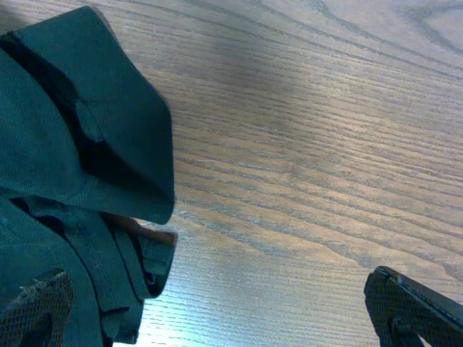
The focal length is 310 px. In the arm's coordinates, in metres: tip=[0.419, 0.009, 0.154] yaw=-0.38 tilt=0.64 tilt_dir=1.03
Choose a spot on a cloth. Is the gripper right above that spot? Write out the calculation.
Cloth: pixel (40, 145)
Spot straight below the gripper: (194, 250)
Offset right in the image ≈ -0.103 m
Offset up in the image ≈ 0.070 m
Image right, in the arm's axes = (cos(yaw), sin(yaw)) = (cos(-0.38), sin(-0.38)) = (0.929, -0.371)
Image up, in the arm's axes = (-sin(yaw), cos(yaw)) = (0.371, 0.929)
Move = offset right · image right + offset up · image up = -0.103 · (0.929, -0.371) + 0.070 · (0.371, 0.929) = (-0.070, 0.103) m
Goal = tip + move = (0.419, 0.009) + (-0.070, 0.103) = (0.349, 0.112) m
Distance to move = √((-0.070)² + 0.103²) = 0.125 m
Lined up (within 0.02 m)? 0.125 ≥ 0.02, so no
